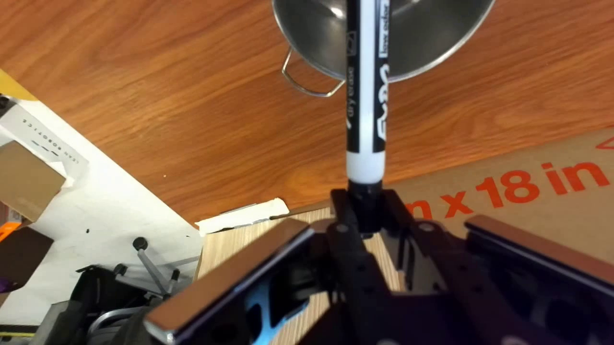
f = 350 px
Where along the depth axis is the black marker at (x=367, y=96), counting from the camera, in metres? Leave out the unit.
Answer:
0.143
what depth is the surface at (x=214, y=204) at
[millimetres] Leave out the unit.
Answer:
367
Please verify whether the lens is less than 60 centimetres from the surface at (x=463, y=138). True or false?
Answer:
true
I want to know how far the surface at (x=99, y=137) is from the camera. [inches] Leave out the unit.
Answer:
12.2
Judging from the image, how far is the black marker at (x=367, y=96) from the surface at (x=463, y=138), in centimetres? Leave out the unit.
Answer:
16.8
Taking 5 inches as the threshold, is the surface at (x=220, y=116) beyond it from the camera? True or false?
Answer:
true
